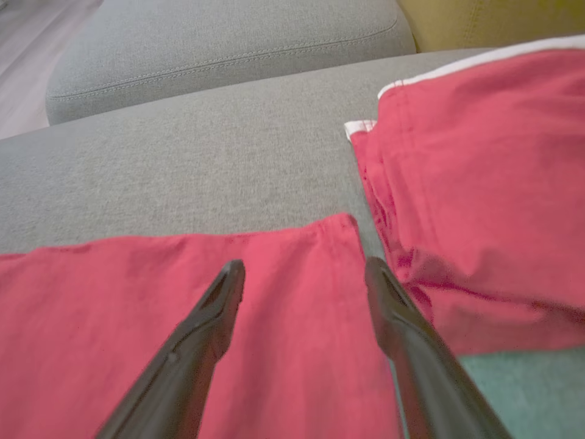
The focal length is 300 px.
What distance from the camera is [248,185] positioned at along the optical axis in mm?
184

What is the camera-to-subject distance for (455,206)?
127 mm

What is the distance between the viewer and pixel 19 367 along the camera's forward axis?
12.4 cm

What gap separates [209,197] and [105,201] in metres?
0.069

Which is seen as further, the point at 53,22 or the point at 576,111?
the point at 53,22

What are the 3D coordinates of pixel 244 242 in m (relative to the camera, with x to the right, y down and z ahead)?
(-0.024, 0.011, 0.150)

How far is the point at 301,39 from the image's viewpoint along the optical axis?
0.395 m

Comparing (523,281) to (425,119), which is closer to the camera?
(523,281)

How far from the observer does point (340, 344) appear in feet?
0.385

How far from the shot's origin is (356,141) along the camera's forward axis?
0.613 feet

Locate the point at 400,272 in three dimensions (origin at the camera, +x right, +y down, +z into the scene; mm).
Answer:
(48, 23, 130)

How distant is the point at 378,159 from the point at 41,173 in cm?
24.1

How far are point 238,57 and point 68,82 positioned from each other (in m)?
0.242

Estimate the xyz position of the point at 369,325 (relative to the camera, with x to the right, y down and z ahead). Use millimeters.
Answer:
(31, 43, 118)

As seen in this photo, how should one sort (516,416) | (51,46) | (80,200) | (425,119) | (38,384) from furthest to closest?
(51,46)
(80,200)
(425,119)
(38,384)
(516,416)

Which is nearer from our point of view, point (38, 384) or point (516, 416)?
point (516, 416)

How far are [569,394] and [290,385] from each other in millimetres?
105

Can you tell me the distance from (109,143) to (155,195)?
0.090 metres

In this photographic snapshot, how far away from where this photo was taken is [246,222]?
0.544 feet

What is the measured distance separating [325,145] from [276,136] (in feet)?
0.118

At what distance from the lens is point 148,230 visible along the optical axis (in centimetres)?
17.0

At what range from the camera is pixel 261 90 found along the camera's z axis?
26.9 cm

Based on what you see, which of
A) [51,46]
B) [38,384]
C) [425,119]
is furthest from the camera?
[51,46]
